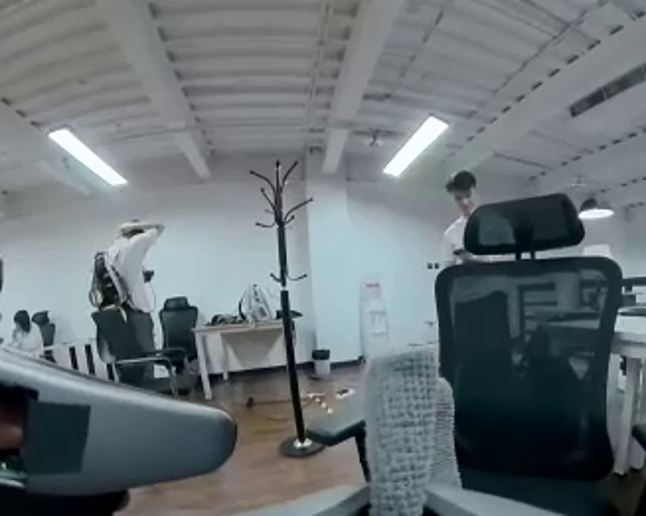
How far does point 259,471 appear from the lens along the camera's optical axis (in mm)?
1395

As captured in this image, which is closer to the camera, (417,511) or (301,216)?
(417,511)

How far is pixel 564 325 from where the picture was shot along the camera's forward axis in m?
0.561

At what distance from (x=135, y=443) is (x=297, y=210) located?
4.145 m

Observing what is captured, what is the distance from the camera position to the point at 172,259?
3.822 metres

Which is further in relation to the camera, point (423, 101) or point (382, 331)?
point (382, 331)

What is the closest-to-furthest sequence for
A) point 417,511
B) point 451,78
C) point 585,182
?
point 417,511 → point 451,78 → point 585,182

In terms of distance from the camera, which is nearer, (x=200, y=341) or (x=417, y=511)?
(x=417, y=511)

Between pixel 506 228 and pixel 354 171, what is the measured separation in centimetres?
368.9

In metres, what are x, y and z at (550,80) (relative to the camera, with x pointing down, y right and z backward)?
(-1.898, 2.037, -2.302)

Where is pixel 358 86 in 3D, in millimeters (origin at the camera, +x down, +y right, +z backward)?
(-1455, 239, -2471)

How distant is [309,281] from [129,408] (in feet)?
12.796

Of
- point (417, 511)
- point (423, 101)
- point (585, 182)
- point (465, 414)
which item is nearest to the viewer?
point (417, 511)

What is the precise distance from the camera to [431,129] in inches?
101.56

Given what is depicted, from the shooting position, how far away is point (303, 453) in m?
1.523

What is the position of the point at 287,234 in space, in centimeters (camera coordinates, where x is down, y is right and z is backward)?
(-31.2, -46.3, -407.2)

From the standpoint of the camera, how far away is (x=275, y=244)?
4.017 meters

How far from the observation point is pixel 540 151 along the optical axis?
361.7cm

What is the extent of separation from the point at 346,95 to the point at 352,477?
9.393 ft

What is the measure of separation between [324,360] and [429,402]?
144.07 inches

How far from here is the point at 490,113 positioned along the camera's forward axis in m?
3.103

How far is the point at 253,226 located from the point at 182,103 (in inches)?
65.45

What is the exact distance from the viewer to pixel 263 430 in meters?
1.988
